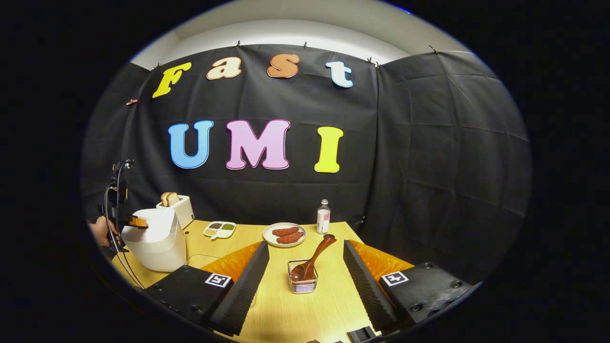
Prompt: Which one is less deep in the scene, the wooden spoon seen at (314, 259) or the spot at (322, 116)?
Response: The wooden spoon seen at (314, 259) is the nearer one.

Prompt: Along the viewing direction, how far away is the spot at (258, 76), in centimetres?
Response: Around 70.0 centimetres.

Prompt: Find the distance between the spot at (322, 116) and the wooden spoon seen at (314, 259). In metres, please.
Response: I'd say 0.832 metres.

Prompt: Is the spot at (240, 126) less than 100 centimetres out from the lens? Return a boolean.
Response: true

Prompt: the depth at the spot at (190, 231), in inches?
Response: It's roughly 22.6 inches from the lens.

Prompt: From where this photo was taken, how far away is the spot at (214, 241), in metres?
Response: Estimated at 0.544 metres.

